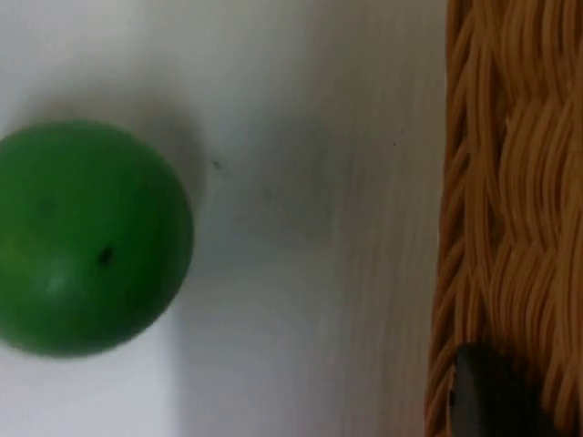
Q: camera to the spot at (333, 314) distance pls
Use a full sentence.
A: Seen from the camera, the spot at (333, 314) lies at a depth of 16.9 centimeters.
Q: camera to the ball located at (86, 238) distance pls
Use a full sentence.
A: Seen from the camera, the ball located at (86, 238) lies at a depth of 9.2 centimeters.
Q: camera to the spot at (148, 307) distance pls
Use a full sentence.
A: Seen from the camera, the spot at (148, 307) lies at a depth of 10.3 centimeters.
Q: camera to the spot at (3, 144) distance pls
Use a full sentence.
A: Seen from the camera, the spot at (3, 144) lies at a depth of 9.5 centimeters.
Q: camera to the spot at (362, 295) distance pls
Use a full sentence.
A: Seen from the camera, the spot at (362, 295) lies at a depth of 17.2 centimeters.
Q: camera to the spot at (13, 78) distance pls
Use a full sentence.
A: Seen from the camera, the spot at (13, 78) lies at a depth of 11.2 centimeters.
